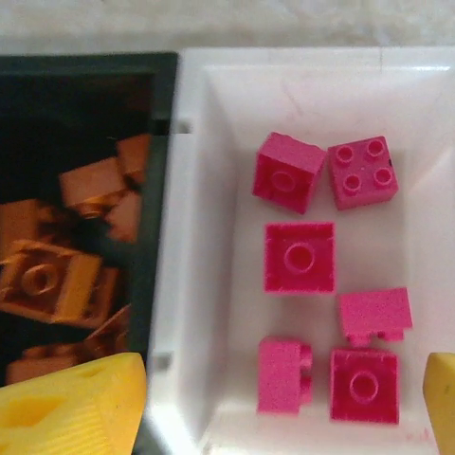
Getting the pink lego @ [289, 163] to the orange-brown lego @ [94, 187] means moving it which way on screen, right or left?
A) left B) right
A)
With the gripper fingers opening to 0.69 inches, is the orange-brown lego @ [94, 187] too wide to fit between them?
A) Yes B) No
A)
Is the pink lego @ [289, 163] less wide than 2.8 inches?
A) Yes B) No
A)
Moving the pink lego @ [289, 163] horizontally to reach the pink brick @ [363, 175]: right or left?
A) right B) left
A)
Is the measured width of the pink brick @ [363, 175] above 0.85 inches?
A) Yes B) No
A)
